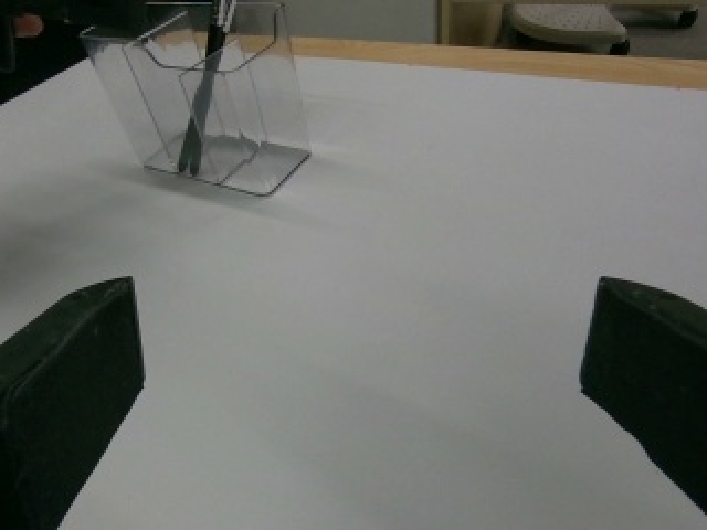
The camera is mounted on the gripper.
- Depth reading at the brush at column 204, row 89? Use m. Answer in a sentence.
- From the look of it, the brush at column 204, row 89 is 0.268 metres from the camera.
- what depth is the organiser at column 259, row 100 at
Use m. Answer in a sentence.
- Measured from the camera, the organiser at column 259, row 100 is 0.278 metres away.
- How far into the scene is the point at column 74, row 96, counting from the camera? Use m. Answer in a sentence.
- The point at column 74, row 96 is at a depth of 0.485 metres.
- Please give distance of the brush at column 204, row 89 from the organiser at column 259, row 100. Use m. Answer in a sentence.
- The brush at column 204, row 89 and the organiser at column 259, row 100 are 0.032 metres apart.
- Camera-wise, the point at column 372, row 345 or the point at column 560, row 495, which is closer? Answer in a sentence.
- When the point at column 372, row 345 and the point at column 560, row 495 are compared by distance to the camera, the closer is the point at column 560, row 495.
- Does the point at column 175, row 82 appear closer to the camera than the point at column 608, row 383 in this picture? (yes/no)
- No.
- the depth at the point at column 261, row 442? Use m. Answer in a sentence.
- The distance between the lens and the point at column 261, row 442 is 0.194 metres.
